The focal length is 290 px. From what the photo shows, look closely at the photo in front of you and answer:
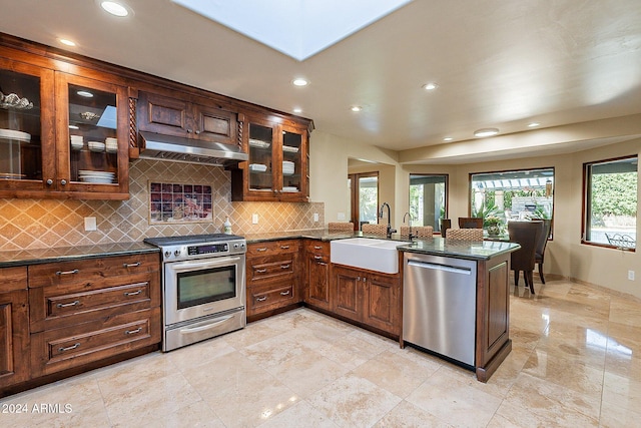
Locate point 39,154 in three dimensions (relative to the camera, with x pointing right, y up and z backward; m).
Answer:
(-2.05, 0.43, -2.15)

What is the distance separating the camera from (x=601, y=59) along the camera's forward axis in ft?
7.36

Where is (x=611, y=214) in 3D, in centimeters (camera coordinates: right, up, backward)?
(436, 0, -441)

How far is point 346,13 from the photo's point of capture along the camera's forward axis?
1.90 m

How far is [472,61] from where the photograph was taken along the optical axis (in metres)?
2.28

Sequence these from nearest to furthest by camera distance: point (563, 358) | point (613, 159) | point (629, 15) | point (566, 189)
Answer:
point (629, 15) → point (563, 358) → point (613, 159) → point (566, 189)

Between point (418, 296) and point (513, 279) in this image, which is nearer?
point (418, 296)

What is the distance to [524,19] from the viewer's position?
1.75 m

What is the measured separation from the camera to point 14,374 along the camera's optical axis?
75.6 inches

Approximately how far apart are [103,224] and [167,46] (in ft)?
5.46

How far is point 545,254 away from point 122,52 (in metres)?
6.75

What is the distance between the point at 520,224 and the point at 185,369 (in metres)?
4.62

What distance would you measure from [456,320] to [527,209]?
456cm

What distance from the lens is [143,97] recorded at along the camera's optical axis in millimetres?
2580

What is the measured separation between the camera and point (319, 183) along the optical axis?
4.45m

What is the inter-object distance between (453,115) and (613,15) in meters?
1.94

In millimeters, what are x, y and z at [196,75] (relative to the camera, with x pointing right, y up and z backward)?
(-1078, 1205, -2566)

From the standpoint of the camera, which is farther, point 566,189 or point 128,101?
point 566,189

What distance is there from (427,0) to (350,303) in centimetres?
257

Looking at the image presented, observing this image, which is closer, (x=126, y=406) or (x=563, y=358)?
(x=126, y=406)

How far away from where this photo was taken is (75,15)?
1.75 m

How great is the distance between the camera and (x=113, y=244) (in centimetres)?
265

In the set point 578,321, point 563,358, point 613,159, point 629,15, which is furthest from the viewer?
point 613,159
